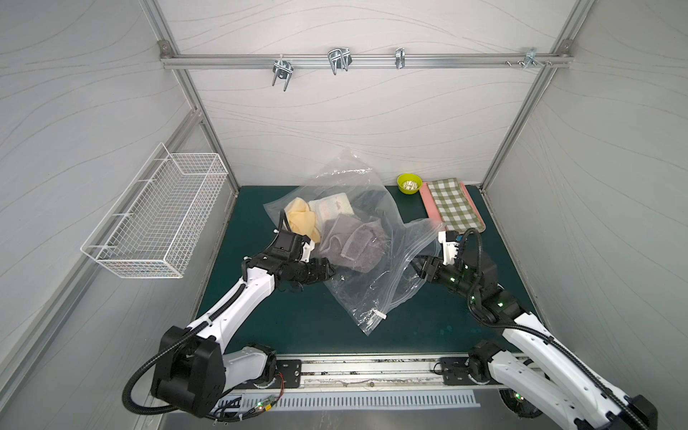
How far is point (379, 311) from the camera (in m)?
0.80
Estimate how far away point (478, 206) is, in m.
1.16
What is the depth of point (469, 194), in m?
1.20
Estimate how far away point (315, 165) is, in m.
1.19
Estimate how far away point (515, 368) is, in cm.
60.7
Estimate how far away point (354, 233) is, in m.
0.91
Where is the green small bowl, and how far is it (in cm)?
(408, 183), 121.4 cm
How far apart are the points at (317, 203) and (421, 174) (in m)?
0.51
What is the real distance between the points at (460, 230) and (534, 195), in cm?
36.8
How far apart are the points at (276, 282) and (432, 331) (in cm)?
54.1
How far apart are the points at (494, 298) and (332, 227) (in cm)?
57.1
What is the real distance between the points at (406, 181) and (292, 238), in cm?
71.2
